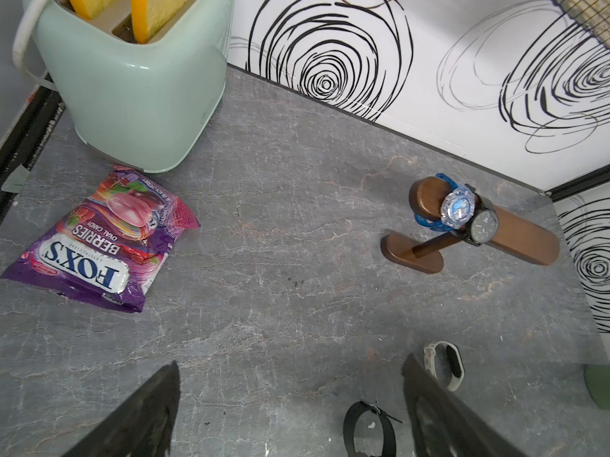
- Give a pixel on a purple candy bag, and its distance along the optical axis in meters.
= <103, 244>, 0.252 meters
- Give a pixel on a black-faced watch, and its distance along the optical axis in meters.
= <485, 226>, 0.334 meters
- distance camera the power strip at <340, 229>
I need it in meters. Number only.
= No power strip in view
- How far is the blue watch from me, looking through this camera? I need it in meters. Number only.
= 0.312
